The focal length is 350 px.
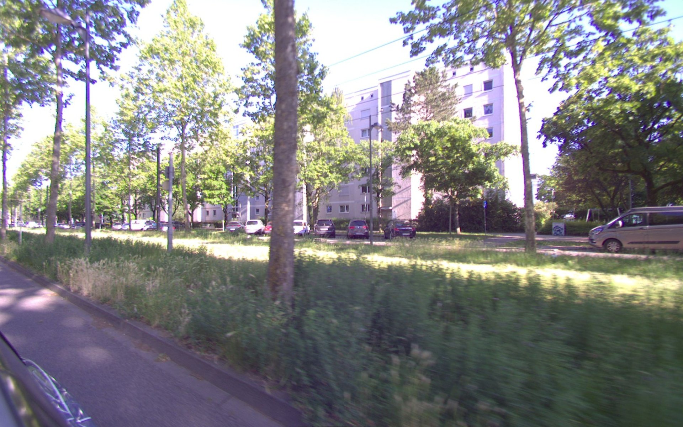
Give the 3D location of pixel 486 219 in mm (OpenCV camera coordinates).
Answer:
(14224, 664, 33621)

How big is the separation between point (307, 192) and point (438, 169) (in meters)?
19.5

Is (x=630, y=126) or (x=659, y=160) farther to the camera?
(x=659, y=160)

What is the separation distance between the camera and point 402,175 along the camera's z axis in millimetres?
46991

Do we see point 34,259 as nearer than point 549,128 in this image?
Yes

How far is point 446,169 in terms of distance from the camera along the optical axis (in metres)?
26.0

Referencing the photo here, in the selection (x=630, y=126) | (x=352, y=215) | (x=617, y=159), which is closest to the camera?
(x=630, y=126)

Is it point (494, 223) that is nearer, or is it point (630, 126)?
point (630, 126)

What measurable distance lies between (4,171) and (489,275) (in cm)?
2693

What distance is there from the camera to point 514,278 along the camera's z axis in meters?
7.50

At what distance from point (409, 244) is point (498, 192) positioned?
2207cm

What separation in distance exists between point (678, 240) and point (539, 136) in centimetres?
812

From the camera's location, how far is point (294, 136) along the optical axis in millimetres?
4280

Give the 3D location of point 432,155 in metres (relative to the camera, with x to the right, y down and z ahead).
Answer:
(7.42, -4.30, 27.50)

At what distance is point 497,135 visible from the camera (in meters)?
41.1

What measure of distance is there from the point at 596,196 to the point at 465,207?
1015 cm

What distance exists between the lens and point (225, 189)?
1728 inches

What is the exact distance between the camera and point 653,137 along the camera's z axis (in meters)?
17.2

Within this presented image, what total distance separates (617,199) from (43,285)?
3552 centimetres

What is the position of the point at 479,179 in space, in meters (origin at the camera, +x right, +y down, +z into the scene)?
(9.54, -2.15, 23.60)

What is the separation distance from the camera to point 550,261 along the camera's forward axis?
33.0 feet

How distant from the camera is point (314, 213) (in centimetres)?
5147

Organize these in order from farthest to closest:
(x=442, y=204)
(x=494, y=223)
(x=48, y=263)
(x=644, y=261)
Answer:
1. (x=442, y=204)
2. (x=494, y=223)
3. (x=644, y=261)
4. (x=48, y=263)
